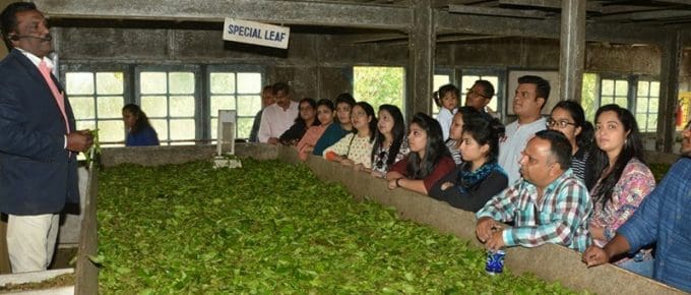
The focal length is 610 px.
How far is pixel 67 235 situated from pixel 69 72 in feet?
13.9

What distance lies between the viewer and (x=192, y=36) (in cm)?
1259

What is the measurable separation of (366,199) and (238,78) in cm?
730

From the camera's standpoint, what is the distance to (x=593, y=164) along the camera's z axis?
453cm

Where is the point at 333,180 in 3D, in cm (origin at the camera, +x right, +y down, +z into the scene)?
(-15, 43, 790)

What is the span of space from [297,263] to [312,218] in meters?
1.61

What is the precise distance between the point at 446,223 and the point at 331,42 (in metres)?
9.28

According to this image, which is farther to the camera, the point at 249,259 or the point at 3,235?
the point at 3,235

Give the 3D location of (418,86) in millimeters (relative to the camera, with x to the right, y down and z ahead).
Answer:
(1029, -856, 8570)

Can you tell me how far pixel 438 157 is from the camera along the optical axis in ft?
19.2

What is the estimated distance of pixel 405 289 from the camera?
3.72m

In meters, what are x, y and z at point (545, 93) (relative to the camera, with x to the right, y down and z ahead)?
(1.87, -0.51, 5.67)

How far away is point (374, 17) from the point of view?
27.5 feet

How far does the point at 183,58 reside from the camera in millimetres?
12555

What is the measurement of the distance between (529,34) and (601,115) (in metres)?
5.34

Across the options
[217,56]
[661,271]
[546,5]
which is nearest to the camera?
[661,271]

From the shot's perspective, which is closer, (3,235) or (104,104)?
(3,235)

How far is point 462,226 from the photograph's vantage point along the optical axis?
4848 mm

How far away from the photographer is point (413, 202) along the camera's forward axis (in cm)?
570

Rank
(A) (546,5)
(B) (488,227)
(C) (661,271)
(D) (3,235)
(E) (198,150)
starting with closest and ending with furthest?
1. (C) (661,271)
2. (B) (488,227)
3. (D) (3,235)
4. (A) (546,5)
5. (E) (198,150)

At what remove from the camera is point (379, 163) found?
7.03 meters

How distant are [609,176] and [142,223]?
4.01 meters

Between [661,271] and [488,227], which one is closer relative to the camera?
[661,271]
